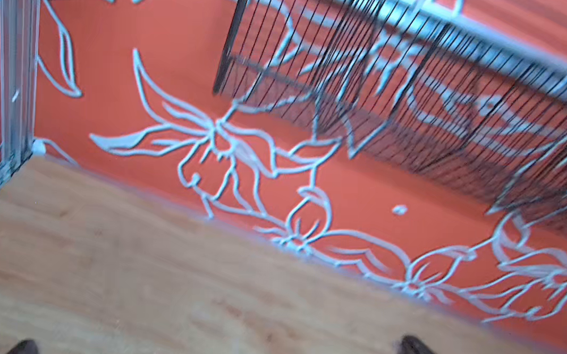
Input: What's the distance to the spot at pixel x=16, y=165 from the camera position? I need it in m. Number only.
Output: 0.523
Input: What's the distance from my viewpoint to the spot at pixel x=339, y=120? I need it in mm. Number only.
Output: 535
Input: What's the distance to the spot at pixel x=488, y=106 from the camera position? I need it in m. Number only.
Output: 0.524
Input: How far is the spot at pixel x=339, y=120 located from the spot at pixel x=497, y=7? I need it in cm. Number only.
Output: 20.9
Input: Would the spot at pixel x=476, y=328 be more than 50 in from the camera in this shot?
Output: No.
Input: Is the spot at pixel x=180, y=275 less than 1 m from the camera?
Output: Yes.
